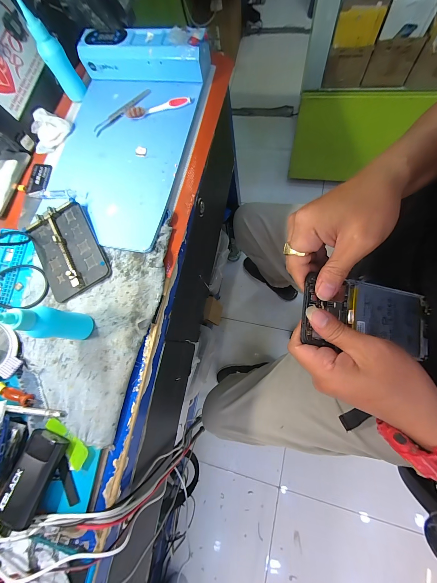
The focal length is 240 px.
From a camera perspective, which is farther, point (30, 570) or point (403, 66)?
point (403, 66)

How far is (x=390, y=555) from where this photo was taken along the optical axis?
4.142ft

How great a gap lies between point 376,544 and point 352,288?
192.7cm

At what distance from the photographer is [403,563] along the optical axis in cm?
123.4

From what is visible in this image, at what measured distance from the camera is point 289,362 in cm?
50.6

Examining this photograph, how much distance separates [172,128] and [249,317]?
0.845 metres

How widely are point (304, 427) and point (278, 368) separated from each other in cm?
11.6

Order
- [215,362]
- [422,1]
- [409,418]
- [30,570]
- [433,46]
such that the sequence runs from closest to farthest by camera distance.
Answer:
1. [409,418]
2. [30,570]
3. [422,1]
4. [433,46]
5. [215,362]

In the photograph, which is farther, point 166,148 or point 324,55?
point 324,55

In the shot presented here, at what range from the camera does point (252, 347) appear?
107.1 cm

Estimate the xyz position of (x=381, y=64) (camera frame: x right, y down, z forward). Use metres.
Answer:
(0.468, -0.648, 0.678)

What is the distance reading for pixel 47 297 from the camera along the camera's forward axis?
0.346 metres

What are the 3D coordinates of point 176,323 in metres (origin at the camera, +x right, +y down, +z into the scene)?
(-0.091, 0.070, 0.516)

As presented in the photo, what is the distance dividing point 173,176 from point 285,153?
116.3 cm

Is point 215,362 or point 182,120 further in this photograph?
point 215,362

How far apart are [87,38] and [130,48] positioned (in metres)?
0.082

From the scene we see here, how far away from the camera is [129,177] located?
0.365 m

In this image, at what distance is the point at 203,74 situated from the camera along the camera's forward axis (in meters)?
0.387

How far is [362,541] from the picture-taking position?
1312mm

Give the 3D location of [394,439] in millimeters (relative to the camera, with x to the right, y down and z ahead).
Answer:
(158, 133, 208)

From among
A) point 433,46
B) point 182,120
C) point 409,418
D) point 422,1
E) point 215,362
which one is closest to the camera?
point 409,418

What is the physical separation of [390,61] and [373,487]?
1.451 metres

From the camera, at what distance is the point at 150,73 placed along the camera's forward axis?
0.392m
